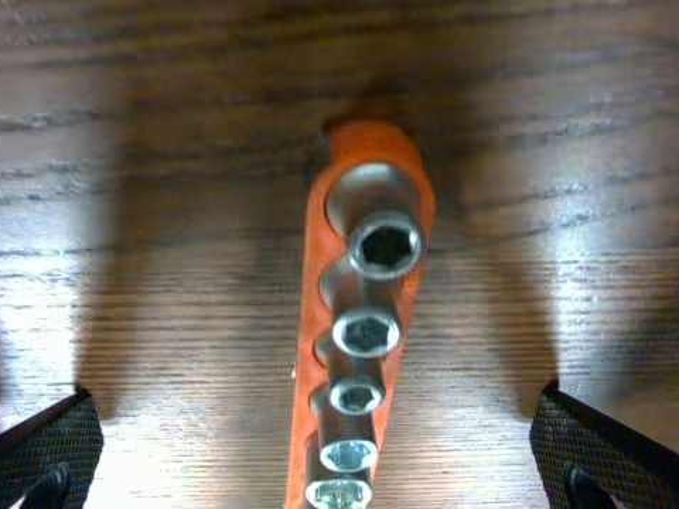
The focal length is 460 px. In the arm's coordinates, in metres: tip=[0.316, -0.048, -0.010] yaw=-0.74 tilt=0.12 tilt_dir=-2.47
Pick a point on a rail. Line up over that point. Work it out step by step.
Rail: at (310, 357)
Spot straight below the gripper: (314, 418)
Error right in the picture: about -0.001 m
Error up in the picture: about 0.026 m
Picture right, in the arm's axes = (cos(yaw), sin(yaw)) = (cos(-0.74), sin(-0.74)) = (0.738, -0.674)
Picture up, in the arm's axes = (-sin(yaw), cos(yaw)) = (0.674, 0.738)
Move = error right * picture right + error up * picture up = -0.001 * (0.738, -0.674) + 0.026 * (0.674, 0.738) = (0.017, 0.020) m
New position = tip + move = (0.316, -0.048) + (0.017, 0.020) = (0.333, -0.028) m
Distance to move = sqrt(0.017^2 + 0.020^2) = 0.026 m
Lined up already (within 0.02 m)? 0.026 >= 0.02, so no
